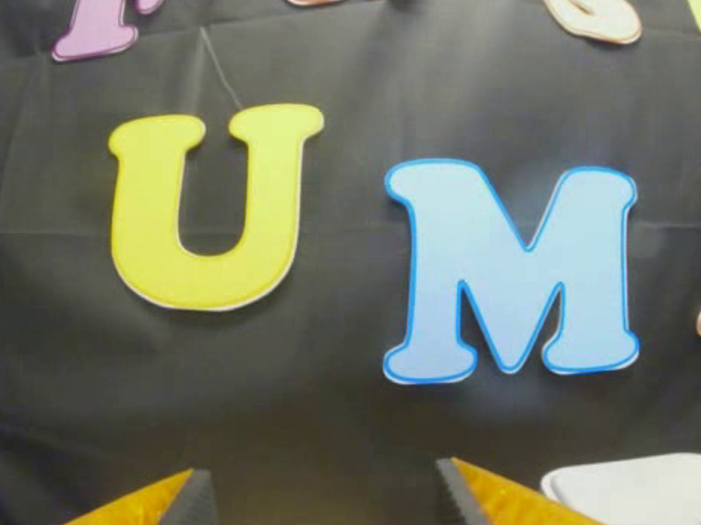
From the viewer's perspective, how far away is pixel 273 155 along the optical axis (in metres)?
0.671

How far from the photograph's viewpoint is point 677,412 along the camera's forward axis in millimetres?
631

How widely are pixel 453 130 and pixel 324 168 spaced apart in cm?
19.6

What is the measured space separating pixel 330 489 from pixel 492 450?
248mm

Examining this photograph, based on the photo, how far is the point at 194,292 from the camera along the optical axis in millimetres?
659

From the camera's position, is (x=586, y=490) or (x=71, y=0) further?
(x=71, y=0)

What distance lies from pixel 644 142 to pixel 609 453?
0.557 m

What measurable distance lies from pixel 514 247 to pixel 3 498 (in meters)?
1.050

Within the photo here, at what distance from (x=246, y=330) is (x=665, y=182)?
0.695 m

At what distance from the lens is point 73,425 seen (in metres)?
0.652

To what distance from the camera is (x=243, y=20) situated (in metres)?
0.702

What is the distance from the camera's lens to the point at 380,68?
26.67 inches

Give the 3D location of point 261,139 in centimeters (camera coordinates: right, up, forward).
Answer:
(-12.8, 20.3, 67.3)

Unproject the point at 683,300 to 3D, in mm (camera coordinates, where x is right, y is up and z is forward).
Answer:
(529, -67, 633)

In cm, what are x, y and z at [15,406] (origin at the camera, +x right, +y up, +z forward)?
(-57.5, -28.6, 65.7)

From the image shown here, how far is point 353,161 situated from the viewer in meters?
0.665

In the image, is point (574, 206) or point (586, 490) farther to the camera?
point (574, 206)

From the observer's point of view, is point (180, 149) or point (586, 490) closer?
point (586, 490)

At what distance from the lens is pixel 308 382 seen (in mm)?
650

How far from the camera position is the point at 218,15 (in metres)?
0.707

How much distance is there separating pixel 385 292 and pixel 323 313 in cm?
9.1
